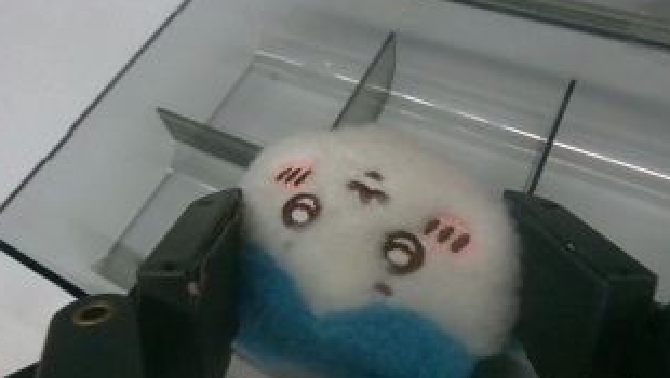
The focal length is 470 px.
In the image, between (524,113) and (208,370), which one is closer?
(208,370)

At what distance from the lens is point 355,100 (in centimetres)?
15.3

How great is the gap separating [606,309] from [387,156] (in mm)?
39

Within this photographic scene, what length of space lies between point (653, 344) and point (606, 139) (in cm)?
11.0

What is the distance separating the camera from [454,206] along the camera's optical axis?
76mm

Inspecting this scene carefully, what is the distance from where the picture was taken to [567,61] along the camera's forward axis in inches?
6.12

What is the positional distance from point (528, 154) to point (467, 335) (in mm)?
104

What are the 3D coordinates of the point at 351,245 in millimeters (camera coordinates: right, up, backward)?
(2, -9, -73)

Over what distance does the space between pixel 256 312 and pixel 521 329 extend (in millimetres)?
47

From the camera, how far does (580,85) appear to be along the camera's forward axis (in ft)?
0.530

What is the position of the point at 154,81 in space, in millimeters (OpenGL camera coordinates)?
(-58, 35, -151)

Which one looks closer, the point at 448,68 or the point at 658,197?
the point at 658,197

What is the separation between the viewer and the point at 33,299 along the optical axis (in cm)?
15.6

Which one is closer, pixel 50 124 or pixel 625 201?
pixel 625 201

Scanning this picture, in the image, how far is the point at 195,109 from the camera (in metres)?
0.174

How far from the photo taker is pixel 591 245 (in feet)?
0.238

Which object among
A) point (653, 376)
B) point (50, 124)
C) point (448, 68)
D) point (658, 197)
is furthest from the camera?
point (50, 124)

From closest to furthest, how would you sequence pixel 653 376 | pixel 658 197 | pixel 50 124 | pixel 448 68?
pixel 653 376
pixel 658 197
pixel 448 68
pixel 50 124

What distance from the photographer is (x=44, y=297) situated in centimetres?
15.5

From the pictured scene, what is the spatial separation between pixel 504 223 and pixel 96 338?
0.064 metres

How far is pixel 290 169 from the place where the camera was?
83 mm

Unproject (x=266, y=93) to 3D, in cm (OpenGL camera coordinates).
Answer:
(-2.7, 3.8, -18.7)

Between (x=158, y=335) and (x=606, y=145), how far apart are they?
149mm
